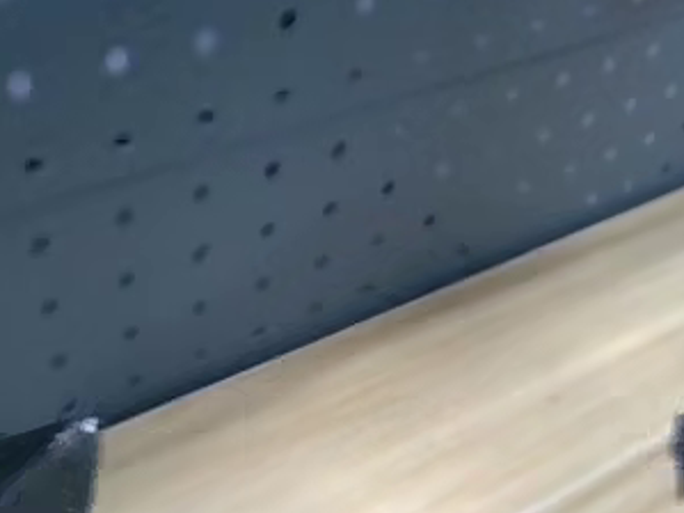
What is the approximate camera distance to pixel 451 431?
1.053 ft

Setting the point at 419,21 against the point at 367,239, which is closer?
the point at 419,21

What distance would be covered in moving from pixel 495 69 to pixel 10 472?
25.3 centimetres

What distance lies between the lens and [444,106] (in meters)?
0.304

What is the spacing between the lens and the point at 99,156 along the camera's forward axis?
9.33 inches

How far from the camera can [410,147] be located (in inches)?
12.14

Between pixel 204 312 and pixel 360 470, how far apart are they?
0.075 metres

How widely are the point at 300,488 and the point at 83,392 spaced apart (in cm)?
7.9

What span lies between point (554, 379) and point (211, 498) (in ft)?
0.458

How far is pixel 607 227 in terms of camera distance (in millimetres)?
416

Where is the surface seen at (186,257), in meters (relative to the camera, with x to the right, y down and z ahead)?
(-0.048, 0.001, 0.280)

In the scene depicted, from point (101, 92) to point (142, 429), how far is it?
128 mm

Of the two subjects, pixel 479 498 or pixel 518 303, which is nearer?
pixel 479 498

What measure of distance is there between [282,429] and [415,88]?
0.401ft

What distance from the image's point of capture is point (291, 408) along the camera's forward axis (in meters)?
0.319

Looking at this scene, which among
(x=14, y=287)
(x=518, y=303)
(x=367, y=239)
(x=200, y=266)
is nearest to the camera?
(x=14, y=287)

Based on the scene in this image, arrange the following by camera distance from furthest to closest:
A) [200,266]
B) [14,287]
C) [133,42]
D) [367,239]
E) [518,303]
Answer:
[518,303] > [367,239] > [200,266] > [14,287] > [133,42]

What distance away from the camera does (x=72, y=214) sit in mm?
244

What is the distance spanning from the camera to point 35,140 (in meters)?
0.223

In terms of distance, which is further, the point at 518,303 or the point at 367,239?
the point at 518,303

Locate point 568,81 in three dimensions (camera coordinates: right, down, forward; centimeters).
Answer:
(8.1, -6.2, 33.5)

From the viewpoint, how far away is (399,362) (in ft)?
1.118

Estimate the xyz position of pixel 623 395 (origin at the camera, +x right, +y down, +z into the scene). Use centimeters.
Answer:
(10.7, 5.3, 34.3)
